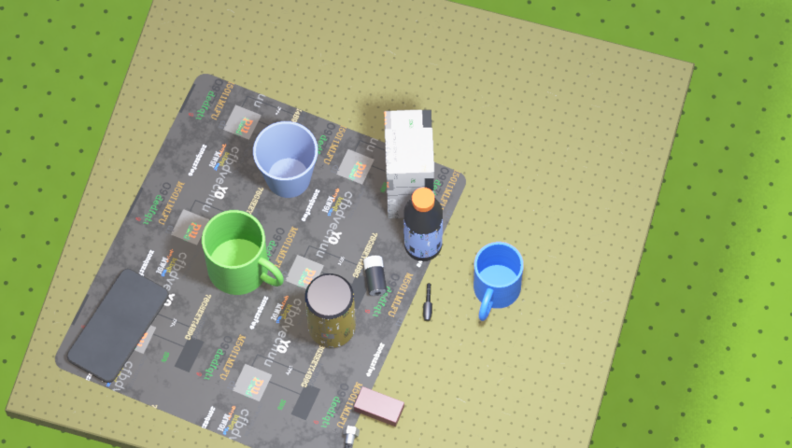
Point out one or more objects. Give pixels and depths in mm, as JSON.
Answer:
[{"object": "box", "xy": [407, 157], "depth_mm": 3823}, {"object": "plug", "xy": [428, 304], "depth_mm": 3900}]

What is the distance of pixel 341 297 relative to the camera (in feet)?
12.429

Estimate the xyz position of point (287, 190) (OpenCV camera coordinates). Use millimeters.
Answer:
(-152, -46, 3940)

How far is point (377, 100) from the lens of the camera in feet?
13.234

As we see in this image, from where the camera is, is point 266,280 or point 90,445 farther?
point 90,445

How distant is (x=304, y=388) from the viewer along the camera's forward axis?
3868 mm

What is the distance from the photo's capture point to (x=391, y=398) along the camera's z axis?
3840 mm

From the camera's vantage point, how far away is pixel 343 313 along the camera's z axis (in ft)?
12.409

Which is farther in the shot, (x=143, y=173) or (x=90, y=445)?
(x=90, y=445)

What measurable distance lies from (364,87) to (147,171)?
334 millimetres

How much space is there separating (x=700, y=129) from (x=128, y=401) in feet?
4.455

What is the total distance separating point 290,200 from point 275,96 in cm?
16.3

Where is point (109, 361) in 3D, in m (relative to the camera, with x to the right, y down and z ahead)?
(-0.394, 0.189, 3.877)

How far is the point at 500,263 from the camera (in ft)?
12.878

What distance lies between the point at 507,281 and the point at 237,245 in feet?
1.249

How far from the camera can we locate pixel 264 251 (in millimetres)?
3863

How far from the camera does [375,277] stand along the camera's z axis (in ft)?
12.801
